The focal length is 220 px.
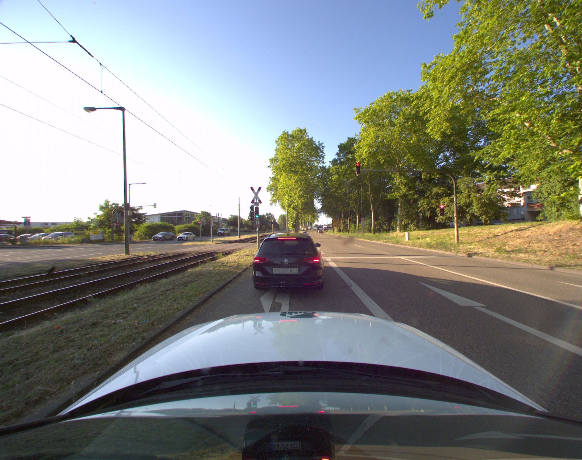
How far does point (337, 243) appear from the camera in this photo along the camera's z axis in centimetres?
2324

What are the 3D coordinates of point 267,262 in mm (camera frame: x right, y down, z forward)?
(-608, 735, 4866)

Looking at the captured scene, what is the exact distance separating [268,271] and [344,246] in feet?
50.7

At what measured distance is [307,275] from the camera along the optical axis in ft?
15.7

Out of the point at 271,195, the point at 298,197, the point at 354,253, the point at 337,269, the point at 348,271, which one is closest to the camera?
the point at 348,271

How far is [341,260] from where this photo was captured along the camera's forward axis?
34.2ft

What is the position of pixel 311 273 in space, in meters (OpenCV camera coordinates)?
(0.37, 0.99, 4.91)

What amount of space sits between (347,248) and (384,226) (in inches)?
1474

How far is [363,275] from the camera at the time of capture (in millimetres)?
7143

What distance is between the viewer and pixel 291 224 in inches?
1622

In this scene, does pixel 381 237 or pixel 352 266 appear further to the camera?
pixel 381 237

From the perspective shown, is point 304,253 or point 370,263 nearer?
point 304,253

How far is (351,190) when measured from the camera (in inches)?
2211

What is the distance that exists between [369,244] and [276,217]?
12.1 m

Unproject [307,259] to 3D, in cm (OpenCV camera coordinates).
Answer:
(29, 68, 490)

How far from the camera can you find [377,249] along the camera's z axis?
15.9m

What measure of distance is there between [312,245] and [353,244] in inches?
668

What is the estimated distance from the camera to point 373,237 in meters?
28.6

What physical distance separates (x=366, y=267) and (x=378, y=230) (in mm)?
49460

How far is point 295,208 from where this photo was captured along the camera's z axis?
41.7 m

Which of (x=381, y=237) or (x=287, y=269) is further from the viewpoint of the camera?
(x=381, y=237)

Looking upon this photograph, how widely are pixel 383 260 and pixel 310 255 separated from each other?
256 inches

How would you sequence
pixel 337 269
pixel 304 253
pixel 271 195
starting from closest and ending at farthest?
1. pixel 304 253
2. pixel 337 269
3. pixel 271 195
